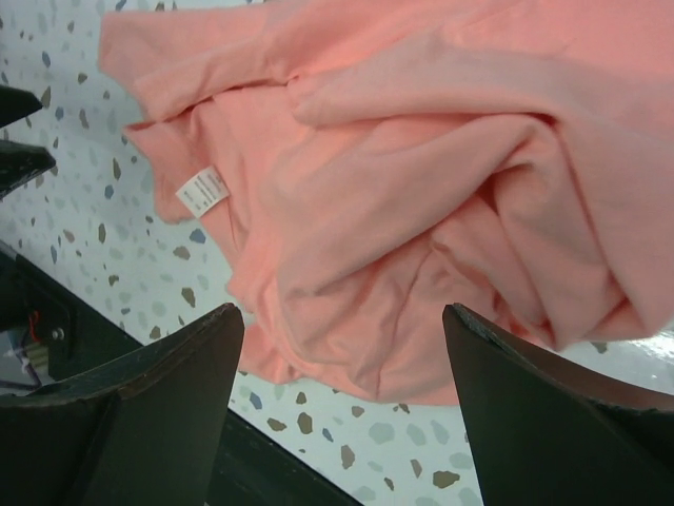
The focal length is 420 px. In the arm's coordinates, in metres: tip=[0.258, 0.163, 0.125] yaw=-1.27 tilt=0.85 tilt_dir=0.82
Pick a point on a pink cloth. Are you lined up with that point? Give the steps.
Pink cloth: at (419, 155)
Spot straight below the gripper: (406, 276)
Gap right in the image: about 0.016 m
Gap up in the image: about 0.055 m
Image right, in the arm's axes = (cos(yaw), sin(yaw)) = (cos(-1.27), sin(-1.27)) = (0.296, -0.955)
Image up, in the arm's axes = (-sin(yaw), cos(yaw)) = (0.955, 0.296)
Move = gap right * image right + gap up * image up = 0.016 * (0.296, -0.955) + 0.055 * (0.955, 0.296) = (0.057, 0.001) m
Target = tip + move = (0.258, 0.163) + (0.057, 0.001) = (0.315, 0.164) m
Length of the move = sqrt(0.057^2 + 0.001^2) = 0.057 m
Lined up (within 0.02 m)? 0.057 >= 0.02, so no
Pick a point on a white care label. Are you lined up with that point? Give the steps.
White care label: at (204, 190)
Spot straight below the gripper: (406, 276)
Gap right in the image: about -0.163 m
Gap up in the image: about 0.041 m
Image right, in the arm's axes = (cos(yaw), sin(yaw)) = (cos(-1.27), sin(-1.27)) = (0.296, -0.955)
Image up, in the arm's axes = (-sin(yaw), cos(yaw)) = (0.955, 0.296)
Move = gap right * image right + gap up * image up = -0.163 * (0.296, -0.955) + 0.041 * (0.955, 0.296) = (-0.009, 0.168) m
Target = tip + move = (0.258, 0.163) + (-0.009, 0.168) = (0.249, 0.331) m
Length of the move = sqrt((-0.009)^2 + 0.168^2) = 0.168 m
Lined up (within 0.02 m)? 0.168 >= 0.02, so no
